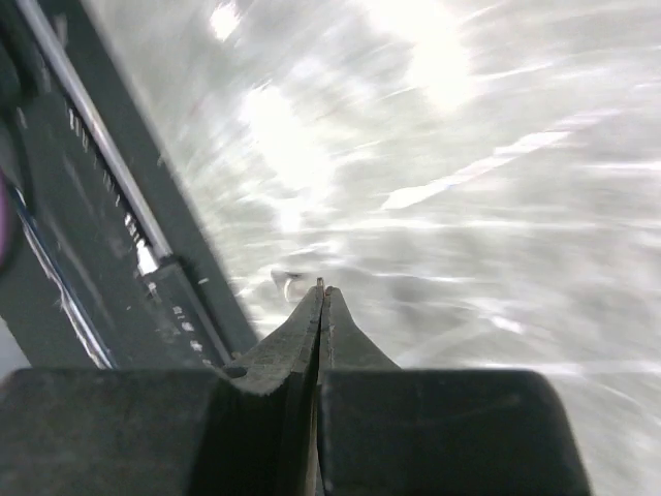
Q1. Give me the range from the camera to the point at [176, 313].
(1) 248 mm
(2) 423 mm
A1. 1

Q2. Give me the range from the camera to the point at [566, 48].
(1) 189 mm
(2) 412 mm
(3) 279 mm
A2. 1

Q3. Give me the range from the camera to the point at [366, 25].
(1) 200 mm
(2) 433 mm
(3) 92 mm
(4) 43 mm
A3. 1

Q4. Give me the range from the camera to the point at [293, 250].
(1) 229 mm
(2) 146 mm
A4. 1

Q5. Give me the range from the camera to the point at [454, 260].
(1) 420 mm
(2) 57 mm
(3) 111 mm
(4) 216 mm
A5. 4

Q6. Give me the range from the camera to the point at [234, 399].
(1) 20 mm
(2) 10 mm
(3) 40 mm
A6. 3

